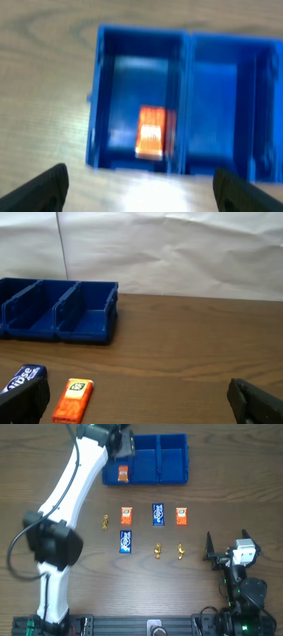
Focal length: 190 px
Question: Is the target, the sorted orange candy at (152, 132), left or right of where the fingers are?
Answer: Relative to the end effector, the sorted orange candy at (152, 132) falls on the right.

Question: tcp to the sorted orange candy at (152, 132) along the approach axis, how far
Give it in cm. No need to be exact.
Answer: Looking down the gripper's axis, the fingertips are behind the sorted orange candy at (152, 132) by 14 cm.

